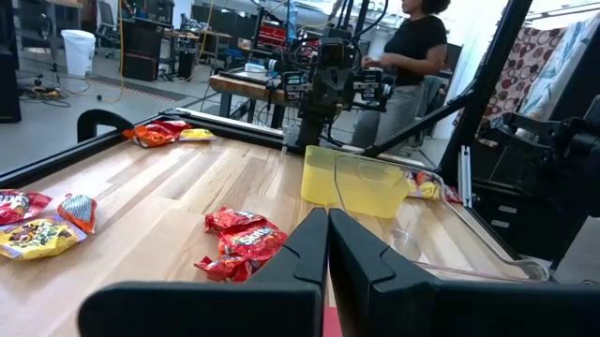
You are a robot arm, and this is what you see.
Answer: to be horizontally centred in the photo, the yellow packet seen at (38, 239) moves right.
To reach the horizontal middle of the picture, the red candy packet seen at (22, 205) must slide right.
